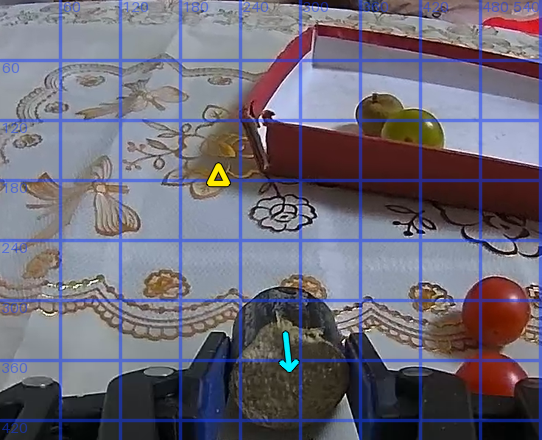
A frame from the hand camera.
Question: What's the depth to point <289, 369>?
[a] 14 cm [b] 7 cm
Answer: [a]

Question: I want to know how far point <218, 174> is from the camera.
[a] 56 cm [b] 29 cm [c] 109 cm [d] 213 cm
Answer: [b]

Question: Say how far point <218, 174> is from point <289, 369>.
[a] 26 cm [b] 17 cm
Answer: [b]

